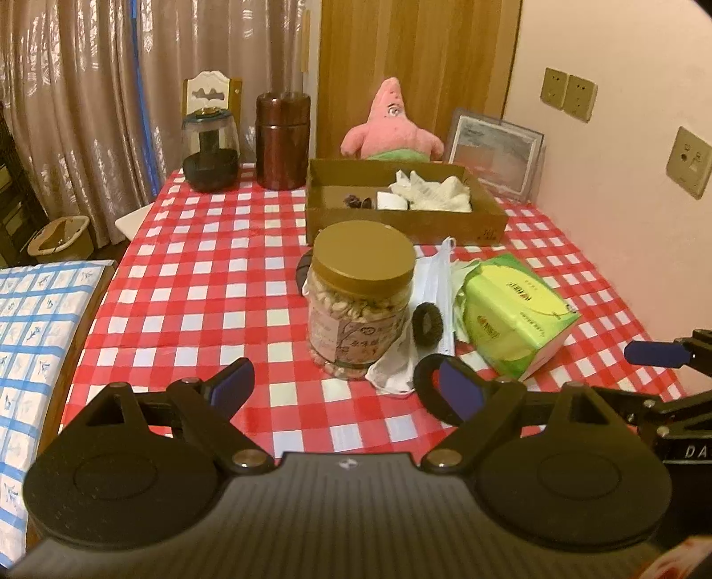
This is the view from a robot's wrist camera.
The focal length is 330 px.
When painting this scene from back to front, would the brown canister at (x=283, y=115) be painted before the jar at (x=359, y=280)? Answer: yes
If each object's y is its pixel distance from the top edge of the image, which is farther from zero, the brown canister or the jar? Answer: the jar
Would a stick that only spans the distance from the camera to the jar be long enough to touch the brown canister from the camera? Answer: no
